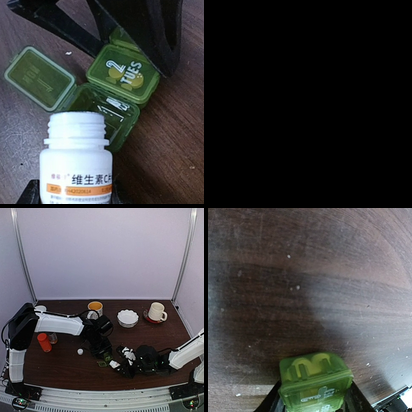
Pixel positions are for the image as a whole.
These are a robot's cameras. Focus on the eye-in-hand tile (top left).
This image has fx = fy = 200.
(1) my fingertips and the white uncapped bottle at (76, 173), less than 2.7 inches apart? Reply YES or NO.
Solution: YES.
